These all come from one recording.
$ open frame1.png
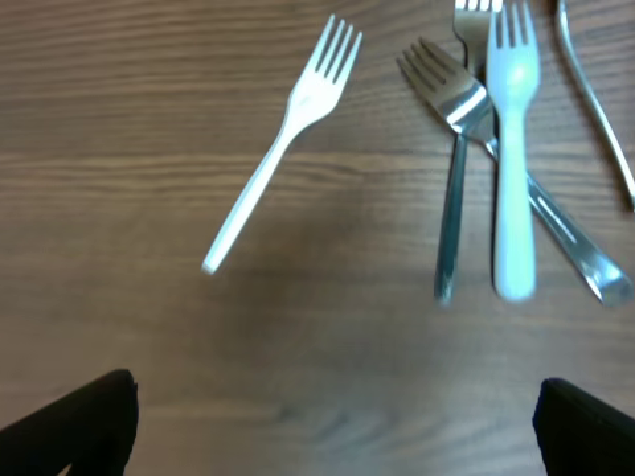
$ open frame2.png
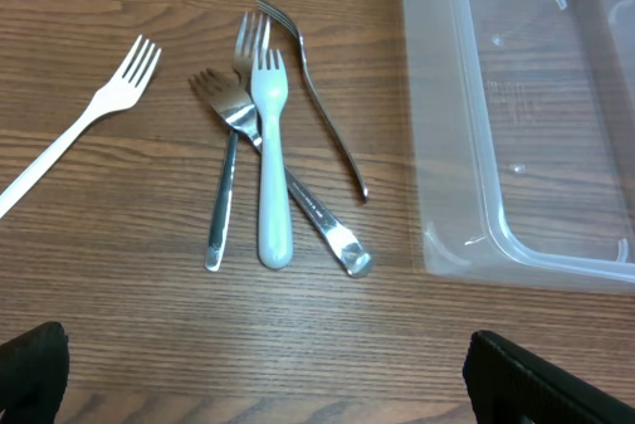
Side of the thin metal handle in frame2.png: left.
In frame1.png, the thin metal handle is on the right.
